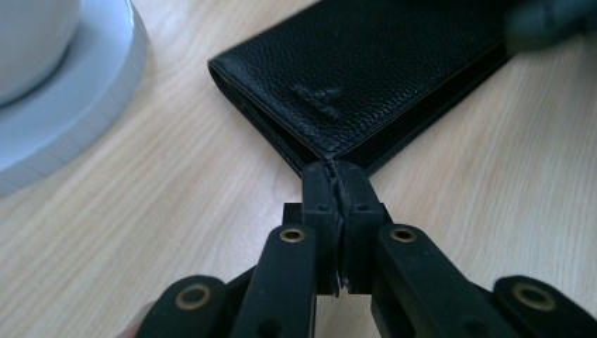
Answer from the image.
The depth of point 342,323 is 12 cm.
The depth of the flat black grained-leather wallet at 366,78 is 13 cm.
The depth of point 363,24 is 16 cm.
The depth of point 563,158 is 15 cm.
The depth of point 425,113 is 13 cm.
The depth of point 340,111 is 11 cm.
